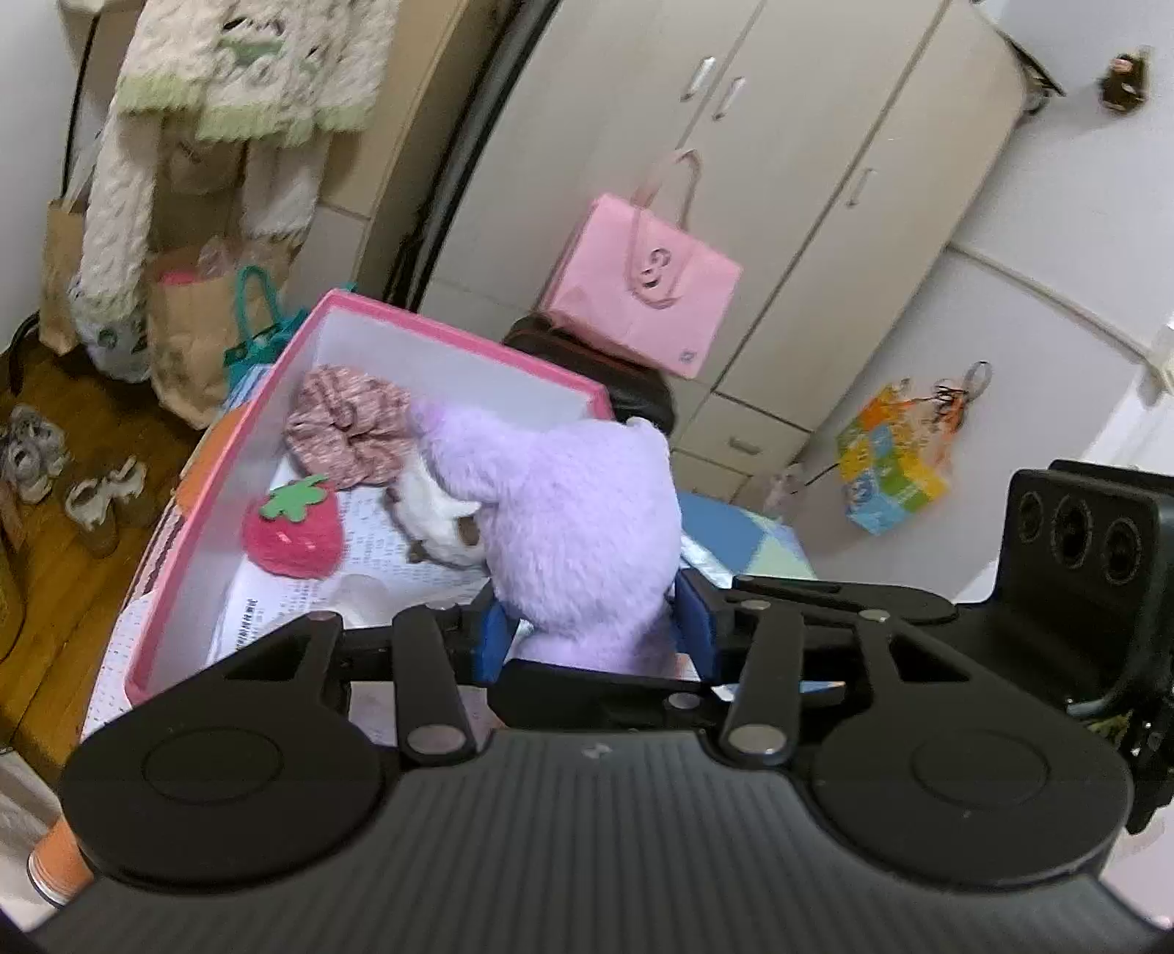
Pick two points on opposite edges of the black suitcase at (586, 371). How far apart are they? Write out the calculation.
Physical span: about 35.3 cm
Opposite edges: (506, 334), (675, 413)
Apparent span = sqrt((675 - 506)^2 + (413 - 334)^2) = 187 px
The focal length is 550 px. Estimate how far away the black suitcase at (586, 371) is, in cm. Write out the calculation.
Distance = focal length * physical span / apparent span = 550 * 35.3 / 187 = 103.8 cm
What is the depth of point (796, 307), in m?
1.154
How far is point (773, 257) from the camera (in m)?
1.077
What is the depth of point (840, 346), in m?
1.224
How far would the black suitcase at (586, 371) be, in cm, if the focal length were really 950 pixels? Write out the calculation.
Distance = focal length * physical span / apparent span = 950 * 35.3 / 187 = 179.3 cm
